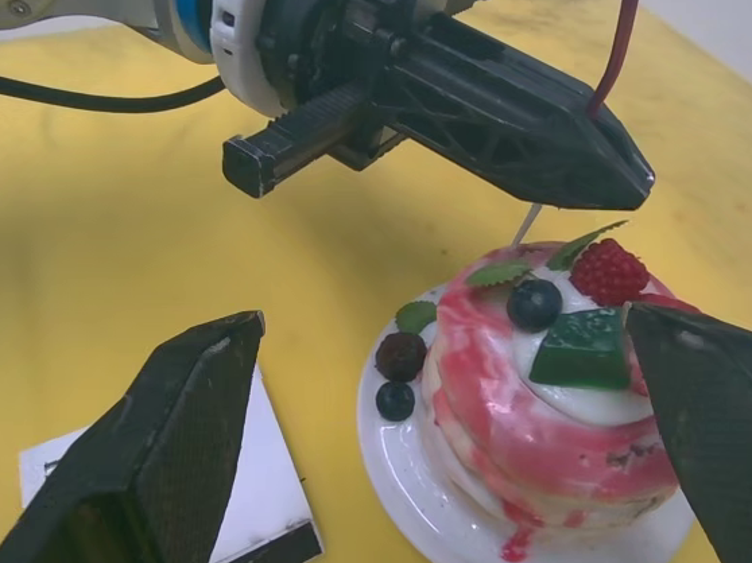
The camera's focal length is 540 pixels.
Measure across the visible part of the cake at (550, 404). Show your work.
Actual span ≈ 8.9 cm
Edges: (538, 540), (565, 244)
Span in pixels = √((565 - 538)² + (540 - 244)²) = 297 px
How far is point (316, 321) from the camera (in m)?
0.227
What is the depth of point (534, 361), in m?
0.135
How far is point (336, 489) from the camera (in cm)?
18.7
